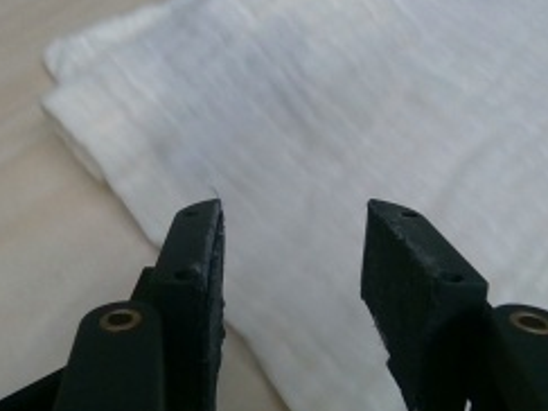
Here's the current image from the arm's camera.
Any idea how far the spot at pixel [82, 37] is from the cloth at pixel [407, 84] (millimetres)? 136 millimeters
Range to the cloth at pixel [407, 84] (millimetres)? 200 millimeters
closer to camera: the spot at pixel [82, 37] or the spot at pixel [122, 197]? the spot at pixel [122, 197]
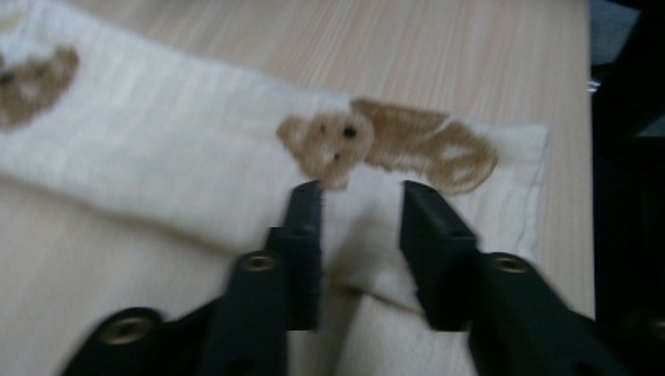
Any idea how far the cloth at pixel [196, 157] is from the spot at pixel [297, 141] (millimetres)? 42 millimeters
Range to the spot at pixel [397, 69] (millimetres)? 171 millimeters
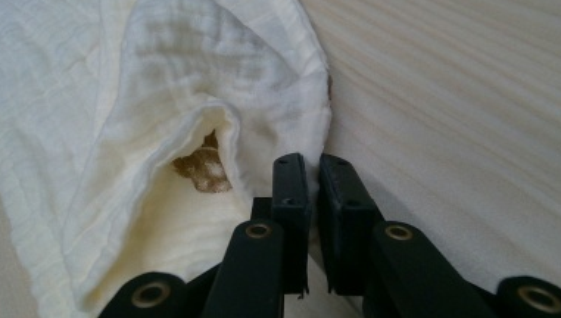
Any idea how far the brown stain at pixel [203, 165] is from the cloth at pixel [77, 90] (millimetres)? 101 millimeters
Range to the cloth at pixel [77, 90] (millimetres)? 161 millimeters
